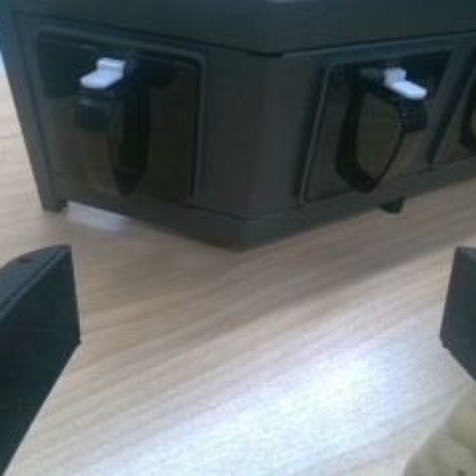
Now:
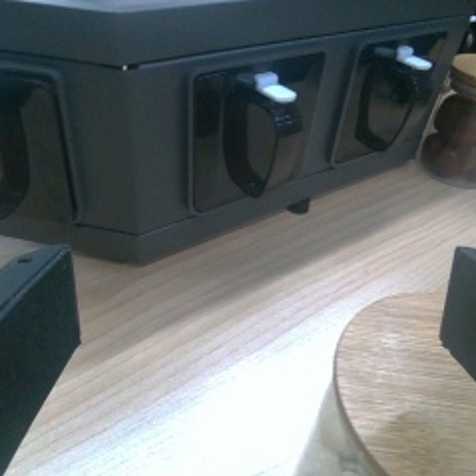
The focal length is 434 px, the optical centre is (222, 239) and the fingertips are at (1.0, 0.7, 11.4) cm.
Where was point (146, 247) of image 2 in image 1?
[251, 234]
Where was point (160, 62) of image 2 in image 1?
[302, 52]
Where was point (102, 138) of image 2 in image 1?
[233, 123]
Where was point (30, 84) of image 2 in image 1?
[177, 67]
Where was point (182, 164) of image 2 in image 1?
[300, 153]
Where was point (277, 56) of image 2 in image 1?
[408, 52]
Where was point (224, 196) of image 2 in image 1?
[332, 188]
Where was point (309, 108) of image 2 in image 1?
[429, 106]
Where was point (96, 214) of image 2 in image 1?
[210, 197]
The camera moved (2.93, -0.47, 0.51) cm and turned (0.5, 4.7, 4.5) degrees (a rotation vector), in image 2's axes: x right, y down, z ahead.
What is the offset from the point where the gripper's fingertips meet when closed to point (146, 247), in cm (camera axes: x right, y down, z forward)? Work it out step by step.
Match in image 1: (251, 234)
Lens distortion: small
Without the rotation = (251, 234) rotated by (-0.5, -4.7, -4.5) degrees = (215, 237)
Disparity in x = 215 − 146 = 69 px
Pixels from centre = 215 − 222 = -7 px
Depth = (focal length × move right − pixels from centre × move ahead) / disparity = (434 × 2.93 − (-7) × 0.51) / 69 = (1271.62 − (-3.57)) / 69 = 1275.19 / 69 = 18.5 cm
Right of the camera = (x − centre x) × depth / focal length = (146 − 222) × 18.5 / 434 = -3.2 cm
Down from the camera = (y − centre y) × depth / focal length = (247 − 239) × 18.5 / 434 = 0.3 cm
Offset = (right, down, depth) − fingertips = (-3.2, 0.3, 18.5) − (1.0, 0.7, 11.4) = (-4.2, -0.4, 7.1) cm
Between the fingers? no
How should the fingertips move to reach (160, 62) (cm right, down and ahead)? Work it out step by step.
Match in image 1: (302, 52)
Lens distortion: small
Without the rotation = (302, 52) rotated by (-0.5, -4.7, -4.5) degrees = (251, 54)
Disparity in x = 251 − 160 = 91 px
Pixels from centre = 251 − 222 = 29 px
Depth = (focal length × move right − pixels from centre × move ahead) / disparity = (434 × 2.93 − 29 × 0.51) / 91 = (1271.62 − 14.79) / 91 = 1256.83 / 91 = 13.8 cm
Right of the camera = (x − centre x) × depth / focal length = (160 − 222) × 13.8 / 434 = -2.0 cm
Down from the camera = (y − centre y) × depth / focal length = (62 − 239) × 13.8 / 434 = -5.6 cm
Offset = (right, down, depth) − fingertips = (-2.0, -5.6, 13.8) − (1.0, 0.7, 11.4) = (-3.0, -6.3, 2.4) cm
Between the fingers? no
